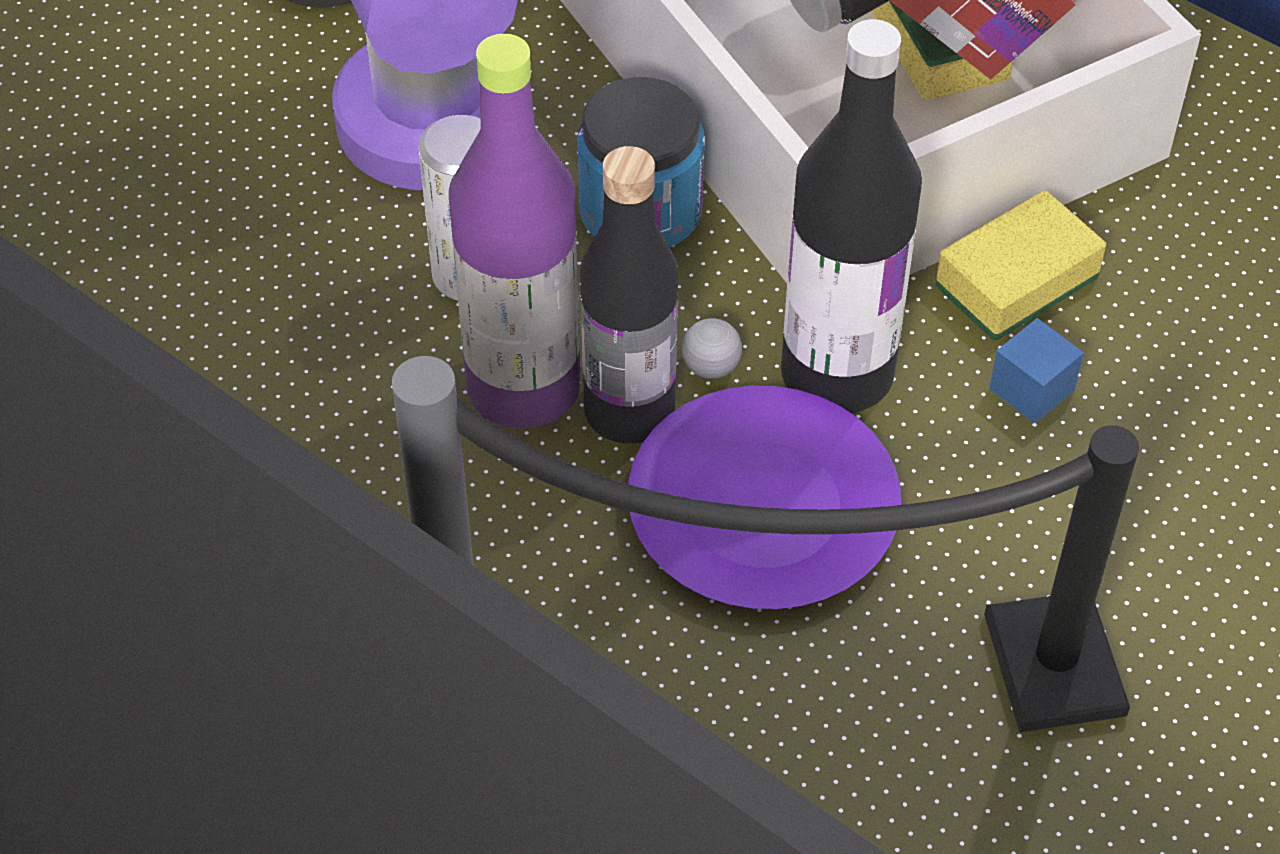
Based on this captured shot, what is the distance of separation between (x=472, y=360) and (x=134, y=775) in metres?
0.338

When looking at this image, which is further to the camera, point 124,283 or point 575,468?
point 124,283

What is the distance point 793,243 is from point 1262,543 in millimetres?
353

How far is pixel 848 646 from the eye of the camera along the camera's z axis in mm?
1442

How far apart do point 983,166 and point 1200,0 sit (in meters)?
0.513

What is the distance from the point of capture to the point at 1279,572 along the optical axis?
1.475 meters

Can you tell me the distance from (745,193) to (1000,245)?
0.580ft

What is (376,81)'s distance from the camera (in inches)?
64.71

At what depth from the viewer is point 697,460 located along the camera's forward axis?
151.9 cm

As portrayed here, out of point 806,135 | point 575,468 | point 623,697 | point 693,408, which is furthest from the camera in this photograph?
point 806,135

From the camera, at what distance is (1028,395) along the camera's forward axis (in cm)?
153.2

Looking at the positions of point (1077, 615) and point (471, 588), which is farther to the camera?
point (1077, 615)

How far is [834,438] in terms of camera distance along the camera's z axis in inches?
59.98

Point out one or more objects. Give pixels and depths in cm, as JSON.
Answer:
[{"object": "cube", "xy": [1036, 370], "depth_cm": 152.0}, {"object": "bottle", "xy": [628, 307], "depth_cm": 142.4}]

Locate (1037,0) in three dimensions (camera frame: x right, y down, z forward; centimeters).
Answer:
(27.4, -29.4, 162.9)

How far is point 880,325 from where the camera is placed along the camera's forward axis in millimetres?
1484

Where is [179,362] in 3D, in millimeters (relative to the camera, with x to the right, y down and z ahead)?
(-204, -29, 1046)

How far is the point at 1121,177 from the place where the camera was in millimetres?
1675
